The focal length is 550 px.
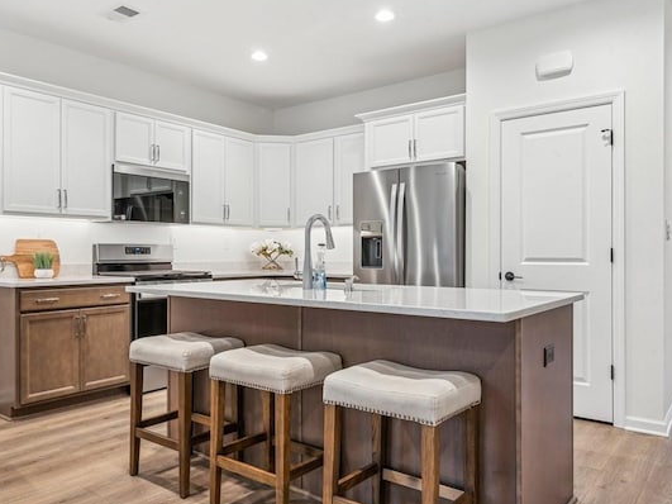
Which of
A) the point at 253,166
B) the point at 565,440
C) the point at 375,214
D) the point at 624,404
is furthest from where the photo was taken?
the point at 253,166

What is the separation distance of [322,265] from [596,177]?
201 centimetres

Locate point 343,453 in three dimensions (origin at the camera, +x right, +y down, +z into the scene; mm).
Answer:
(31, 853, 2303)

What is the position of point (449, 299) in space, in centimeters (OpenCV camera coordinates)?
(44, 18, 214)

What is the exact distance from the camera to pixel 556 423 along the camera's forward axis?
7.17 feet

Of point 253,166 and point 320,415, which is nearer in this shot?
point 320,415

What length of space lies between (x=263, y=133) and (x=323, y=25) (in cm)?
235

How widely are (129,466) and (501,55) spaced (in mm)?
3535

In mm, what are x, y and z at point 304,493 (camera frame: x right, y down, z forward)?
(-141, 1064, 2396)

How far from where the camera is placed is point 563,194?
3657 mm

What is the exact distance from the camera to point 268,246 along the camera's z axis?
224 inches

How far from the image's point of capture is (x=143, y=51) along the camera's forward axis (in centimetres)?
437

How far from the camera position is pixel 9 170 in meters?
3.63

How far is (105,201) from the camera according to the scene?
419cm

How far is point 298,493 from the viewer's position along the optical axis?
7.88 ft

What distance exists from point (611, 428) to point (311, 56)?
11.6 feet

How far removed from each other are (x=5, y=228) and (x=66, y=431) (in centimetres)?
162

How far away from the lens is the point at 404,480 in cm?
206

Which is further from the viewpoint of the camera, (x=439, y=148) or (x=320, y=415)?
(x=439, y=148)

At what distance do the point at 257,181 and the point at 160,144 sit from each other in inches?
49.1

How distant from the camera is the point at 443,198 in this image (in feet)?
13.1

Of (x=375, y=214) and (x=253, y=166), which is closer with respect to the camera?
(x=375, y=214)

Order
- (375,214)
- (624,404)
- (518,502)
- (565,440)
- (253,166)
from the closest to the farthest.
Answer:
1. (518,502)
2. (565,440)
3. (624,404)
4. (375,214)
5. (253,166)
